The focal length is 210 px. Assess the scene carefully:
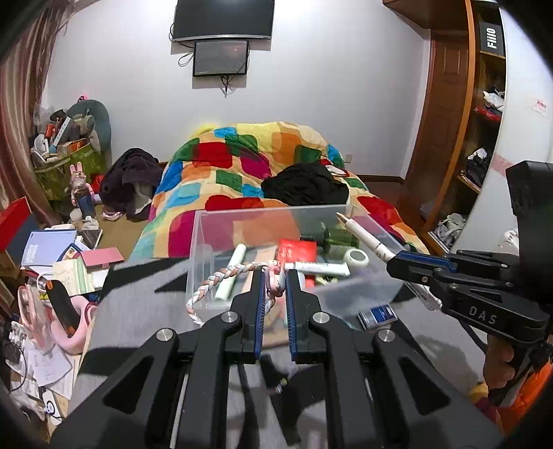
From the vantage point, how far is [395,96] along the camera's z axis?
1643 millimetres

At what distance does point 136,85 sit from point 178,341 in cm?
183.7

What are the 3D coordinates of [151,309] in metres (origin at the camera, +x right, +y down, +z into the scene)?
(-0.150, 0.103, 0.206)

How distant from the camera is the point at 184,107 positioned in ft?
4.450

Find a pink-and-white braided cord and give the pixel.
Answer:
(238, 270)

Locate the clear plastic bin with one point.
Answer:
(204, 242)

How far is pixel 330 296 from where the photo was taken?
7.53 inches

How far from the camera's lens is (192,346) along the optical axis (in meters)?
0.062

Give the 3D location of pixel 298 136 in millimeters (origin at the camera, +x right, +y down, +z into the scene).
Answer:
(96, -385, 895)

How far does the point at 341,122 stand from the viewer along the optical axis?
1.747 m

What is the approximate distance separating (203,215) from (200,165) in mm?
522

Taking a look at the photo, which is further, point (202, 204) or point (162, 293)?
point (202, 204)

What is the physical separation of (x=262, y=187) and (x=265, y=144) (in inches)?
8.58

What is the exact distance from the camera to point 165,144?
1480 mm

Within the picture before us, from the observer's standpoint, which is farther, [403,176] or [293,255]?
[403,176]

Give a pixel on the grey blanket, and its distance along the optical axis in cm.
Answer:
[138, 311], 20.2 cm

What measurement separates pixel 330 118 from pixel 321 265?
70.83 inches

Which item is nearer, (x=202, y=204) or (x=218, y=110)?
(x=202, y=204)

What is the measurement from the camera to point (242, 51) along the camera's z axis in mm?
1141

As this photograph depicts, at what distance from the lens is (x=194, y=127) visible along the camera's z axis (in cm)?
148.1
